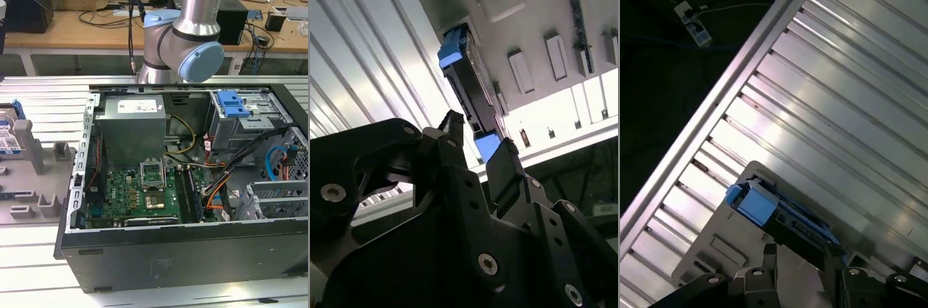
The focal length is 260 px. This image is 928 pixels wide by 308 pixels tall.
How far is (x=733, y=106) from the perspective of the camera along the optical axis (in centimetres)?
37.9

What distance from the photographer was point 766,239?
13.85 inches

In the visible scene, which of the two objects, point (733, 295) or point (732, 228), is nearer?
point (733, 295)

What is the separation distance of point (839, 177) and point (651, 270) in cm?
30.4

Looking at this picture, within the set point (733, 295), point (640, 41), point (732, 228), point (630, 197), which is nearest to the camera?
point (733, 295)

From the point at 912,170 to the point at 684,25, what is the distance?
4.066ft

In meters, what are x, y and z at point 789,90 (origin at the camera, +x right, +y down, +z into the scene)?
(0.024, -0.094, 0.377)

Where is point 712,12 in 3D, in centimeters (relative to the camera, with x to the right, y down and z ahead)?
(-29.7, -69.2, 125.2)

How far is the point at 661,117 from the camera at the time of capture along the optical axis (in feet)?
4.062

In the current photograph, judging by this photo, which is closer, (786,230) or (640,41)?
(786,230)

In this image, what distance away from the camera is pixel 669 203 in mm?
376

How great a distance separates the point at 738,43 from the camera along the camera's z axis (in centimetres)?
123.5

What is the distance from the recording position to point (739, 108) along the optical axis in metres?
0.379

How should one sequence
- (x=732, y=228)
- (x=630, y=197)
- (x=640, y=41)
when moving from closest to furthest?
(x=732, y=228)
(x=640, y=41)
(x=630, y=197)

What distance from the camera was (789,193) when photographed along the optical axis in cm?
36.0

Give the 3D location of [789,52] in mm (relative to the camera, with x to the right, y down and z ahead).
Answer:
(24, -152, 381)

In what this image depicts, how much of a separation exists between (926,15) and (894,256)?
1.181 feet

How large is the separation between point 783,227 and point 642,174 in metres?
1.205

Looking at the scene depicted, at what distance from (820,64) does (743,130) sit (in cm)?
15.1

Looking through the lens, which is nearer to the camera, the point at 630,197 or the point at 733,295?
the point at 733,295

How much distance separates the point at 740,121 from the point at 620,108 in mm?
1126

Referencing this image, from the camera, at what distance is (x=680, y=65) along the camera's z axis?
124.3 cm

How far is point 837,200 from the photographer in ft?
1.184
